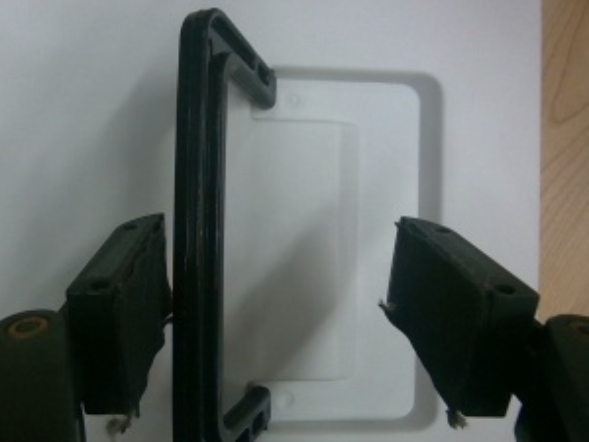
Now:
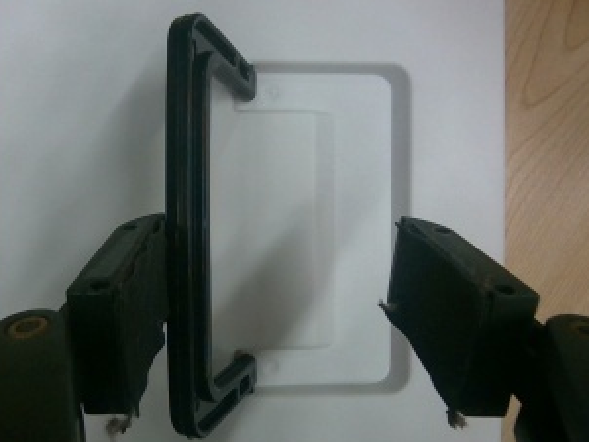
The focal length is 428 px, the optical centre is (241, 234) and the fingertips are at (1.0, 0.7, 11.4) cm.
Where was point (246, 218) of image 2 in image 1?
[258, 230]
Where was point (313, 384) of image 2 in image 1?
[331, 419]
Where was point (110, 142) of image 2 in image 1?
[114, 148]
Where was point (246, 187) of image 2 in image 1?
[261, 199]
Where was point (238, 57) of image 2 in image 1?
[257, 61]
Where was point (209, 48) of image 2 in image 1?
[226, 48]
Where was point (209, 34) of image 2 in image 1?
[226, 33]
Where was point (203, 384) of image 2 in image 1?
[212, 425]
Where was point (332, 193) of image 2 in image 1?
[355, 207]
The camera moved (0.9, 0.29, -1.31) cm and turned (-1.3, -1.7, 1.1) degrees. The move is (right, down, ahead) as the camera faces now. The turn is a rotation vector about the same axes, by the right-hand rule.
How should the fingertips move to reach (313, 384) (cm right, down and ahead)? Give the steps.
Match in image 1: (331, 419)
Lens distortion: small
Corrected for the turn = (331, 419) rotated by (1.3, 1.7, -1.1) degrees = (347, 407)
Shift in x = 347 - 313 = 34 px
Pixels from centre = 347 - 241 = 106 px
Depth = (focal length · move right - pixels from centre · move ahead) / shift = (428 · 0.9 - 106 · (-1.31)) / 34 = (385.2 - (-138.86)) / 34 = 524.06 / 34 = 15.4 cm
Right of the camera = (x - centre x) · depth / focal length = (313 - 241) · 15.4 / 428 = 2.6 cm
Down from the camera = (y - centre y) · depth / focal length = (384 - 234) · 15.4 / 428 = 5.4 cm
From the fingertips = (right, down, depth) - fingertips = (2.6, 5.4, 15.4) - (1.0, 0.7, 11.4) = (1.6, 4.7, 4.0) cm
Between the fingers? no
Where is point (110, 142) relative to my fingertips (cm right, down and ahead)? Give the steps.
Match in image 1: (114, 148)
Lens distortion: small
Corrected for the turn = (114, 148) rotated by (1.3, 1.7, -1.1) degrees = (125, 141)
Shift in x = 125 - 110 = 15 px
Pixels from centre = 125 - 241 = -116 px
Depth = (focal length · move right - pixels from centre · move ahead) / shift = (428 · 0.9 - (-116) · (-1.31)) / 15 = (385.2 - 151.96) / 15 = 233.24 / 15 = 15.5 cm
Right of the camera = (x - centre x) · depth / focal length = (110 - 241) · 15.5 / 428 = -4.7 cm
Down from the camera = (y - centre y) · depth / focal length = (142 - 234) · 15.5 / 428 = -3.3 cm
From the fingertips = (right, down, depth) - fingertips = (-4.7, -3.3, 15.5) - (1.0, 0.7, 11.4) = (-5.7, -4.0, 4.1) cm
Between the fingers? no
